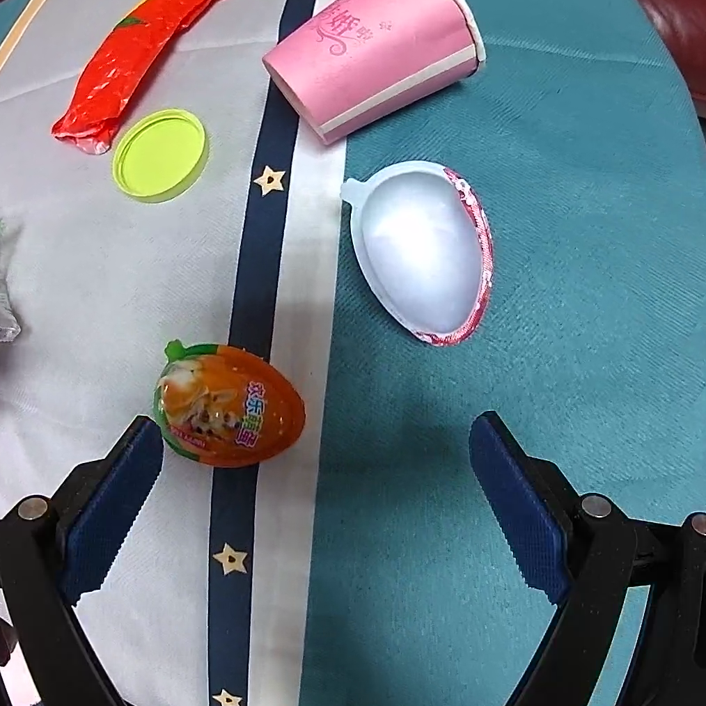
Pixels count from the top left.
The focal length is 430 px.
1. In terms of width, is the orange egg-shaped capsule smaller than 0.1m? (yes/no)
Yes
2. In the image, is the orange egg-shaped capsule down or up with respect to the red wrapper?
down
